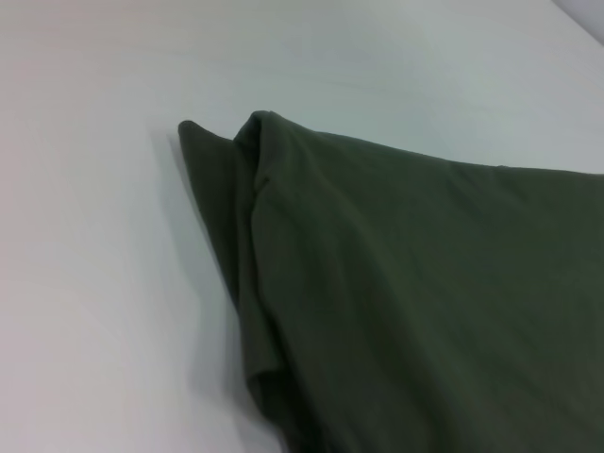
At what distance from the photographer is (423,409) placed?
0.220 metres

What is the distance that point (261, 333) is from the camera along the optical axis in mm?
240

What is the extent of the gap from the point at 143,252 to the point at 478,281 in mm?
183

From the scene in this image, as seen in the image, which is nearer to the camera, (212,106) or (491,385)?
(491,385)

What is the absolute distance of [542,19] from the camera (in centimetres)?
88.3

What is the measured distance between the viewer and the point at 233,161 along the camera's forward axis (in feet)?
0.981

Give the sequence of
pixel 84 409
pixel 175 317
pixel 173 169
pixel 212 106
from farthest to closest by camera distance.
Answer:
1. pixel 212 106
2. pixel 173 169
3. pixel 175 317
4. pixel 84 409

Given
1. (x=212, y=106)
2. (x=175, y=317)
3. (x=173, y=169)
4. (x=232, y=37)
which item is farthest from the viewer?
(x=232, y=37)

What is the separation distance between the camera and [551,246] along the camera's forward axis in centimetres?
38.4

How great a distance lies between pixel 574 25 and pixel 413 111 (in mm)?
645

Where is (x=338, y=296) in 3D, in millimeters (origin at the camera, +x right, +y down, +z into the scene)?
(18, 29, 245)

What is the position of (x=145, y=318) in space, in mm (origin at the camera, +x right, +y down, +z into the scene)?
(-58, 34, 225)

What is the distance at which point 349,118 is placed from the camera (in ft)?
1.348

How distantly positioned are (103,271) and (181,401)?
6.3 cm

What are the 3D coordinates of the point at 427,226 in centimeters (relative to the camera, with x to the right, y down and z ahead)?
(7.7, -0.2, 33.9)

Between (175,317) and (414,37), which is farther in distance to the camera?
(414,37)

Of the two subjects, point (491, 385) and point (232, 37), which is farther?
point (232, 37)

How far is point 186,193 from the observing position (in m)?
0.284

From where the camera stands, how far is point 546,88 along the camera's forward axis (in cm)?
65.6

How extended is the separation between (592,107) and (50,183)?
2.074 feet

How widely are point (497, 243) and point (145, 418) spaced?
0.246 m

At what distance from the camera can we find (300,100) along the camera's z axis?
0.400 m

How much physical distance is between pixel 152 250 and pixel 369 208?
0.129m
